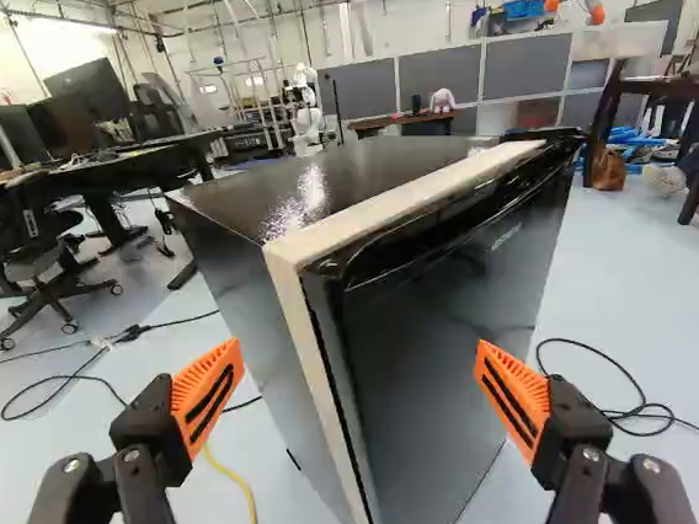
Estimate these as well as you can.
Operator: What is the depth value of the spot at pixel (110,97) in meters? Use a full sentence.
Robot: The camera is separated from the spot at pixel (110,97) by 1.99m.
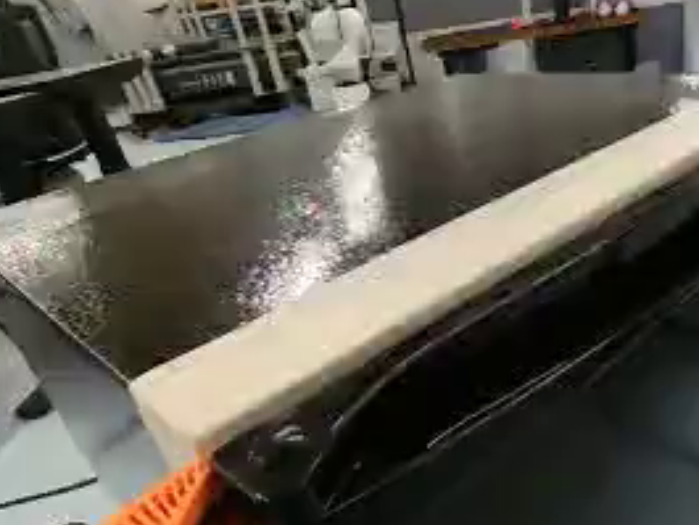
Operator: What is the depth value of the spot at pixel (357,230) in meters? Use a full sentence.
Robot: The camera is separated from the spot at pixel (357,230) by 0.29m.
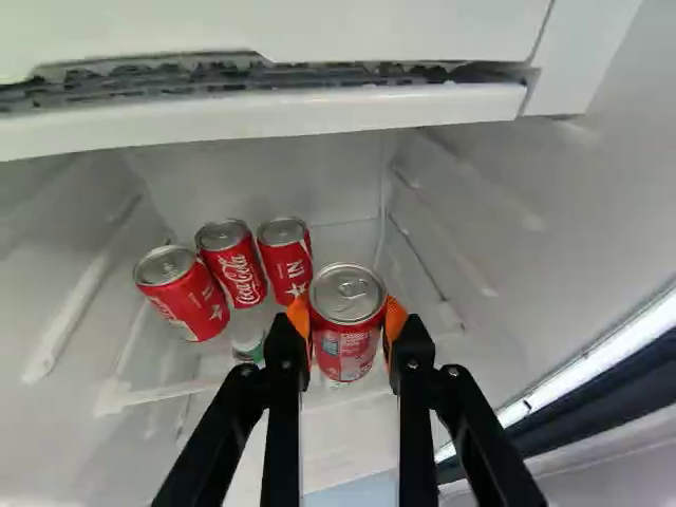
Operator: What is the depth value of the red drink can at (346,354) in meters? Use a full sentence.
Robot: The camera is separated from the red drink can at (346,354) by 0.15m.
